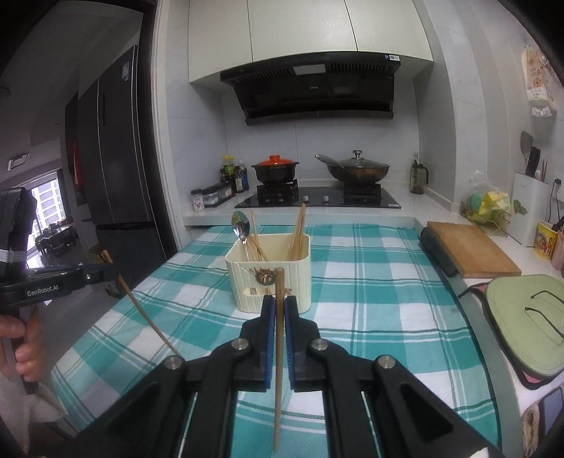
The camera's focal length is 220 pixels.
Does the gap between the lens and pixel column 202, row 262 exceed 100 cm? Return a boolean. false
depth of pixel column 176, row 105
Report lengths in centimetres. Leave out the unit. 81.8
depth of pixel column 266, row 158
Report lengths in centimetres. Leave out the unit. 132.5
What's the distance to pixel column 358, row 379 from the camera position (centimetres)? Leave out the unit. 6.3
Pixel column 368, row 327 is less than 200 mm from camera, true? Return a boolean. false
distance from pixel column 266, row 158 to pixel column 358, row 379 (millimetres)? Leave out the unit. 1403
